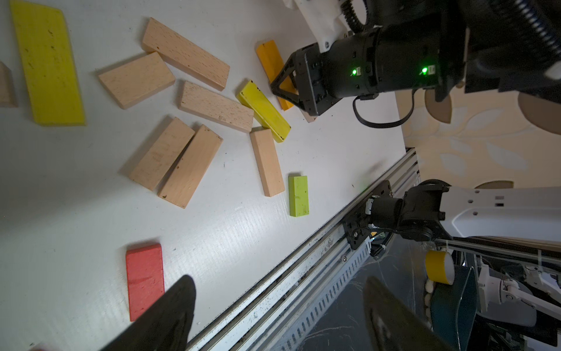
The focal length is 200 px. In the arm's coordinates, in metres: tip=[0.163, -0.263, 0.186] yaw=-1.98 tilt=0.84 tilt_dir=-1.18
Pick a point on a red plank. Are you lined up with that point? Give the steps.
Red plank: at (145, 266)
Where the gripper would land if it went straight down: (190, 233)
Gap right in the picture: about -0.044 m
Gap up in the picture: about -0.022 m
Picture right, in the arm's axes = (cos(yaw), sin(yaw)) = (cos(-1.98), sin(-1.98)) = (-0.398, -0.917)
Picture up, in the arm's axes = (-sin(yaw), cos(yaw)) = (0.917, -0.398)
Move = gap right * picture right + gap up * picture up = -0.044 * (-0.398, -0.917) + (-0.022) * (0.917, -0.398) = (-0.003, 0.049) m
Goal = tip + move = (0.163, -0.263) + (-0.003, 0.049) = (0.160, -0.214) m
Distance to move = sqrt((-0.003)^2 + 0.049^2) = 0.049 m
Lined up (within 0.02 m)? 0.049 >= 0.02, so no
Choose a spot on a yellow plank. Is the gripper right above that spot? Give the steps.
Yellow plank: at (250, 96)
Where the gripper would land if it went straight down: (190, 233)
Gap right in the picture: about 0.064 m
Gap up in the picture: about 0.164 m
Picture right, in the arm's axes = (cos(yaw), sin(yaw)) = (cos(-1.98), sin(-1.98)) = (-0.398, -0.917)
Picture up, in the arm's axes = (-sin(yaw), cos(yaw)) = (0.917, -0.398)
Move = gap right * picture right + gap up * picture up = 0.064 * (-0.398, -0.917) + 0.164 * (0.917, -0.398) = (0.125, -0.124) m
Goal = tip + move = (0.163, -0.263) + (0.125, -0.124) = (0.288, -0.387) m
Distance to move = sqrt(0.125^2 + (-0.124)^2) = 0.176 m
Lined up (within 0.02 m)? 0.176 >= 0.02, so no
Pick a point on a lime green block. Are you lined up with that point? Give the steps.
Lime green block: at (297, 182)
Where the gripper would land if it went straight down: (190, 233)
Gap right in the picture: about 0.149 m
Gap up in the picture: about 0.059 m
Picture right, in the arm's axes = (cos(yaw), sin(yaw)) = (cos(-1.98), sin(-1.98)) = (-0.398, -0.917)
Picture up, in the arm's axes = (-sin(yaw), cos(yaw)) = (0.917, -0.398)
Move = gap right * picture right + gap up * picture up = 0.149 * (-0.398, -0.917) + 0.059 * (0.917, -0.398) = (-0.005, -0.160) m
Goal = tip + move = (0.163, -0.263) + (-0.005, -0.160) = (0.158, -0.423) m
Distance to move = sqrt((-0.005)^2 + (-0.160)^2) = 0.160 m
Lined up (within 0.02 m)? 0.160 >= 0.02, so no
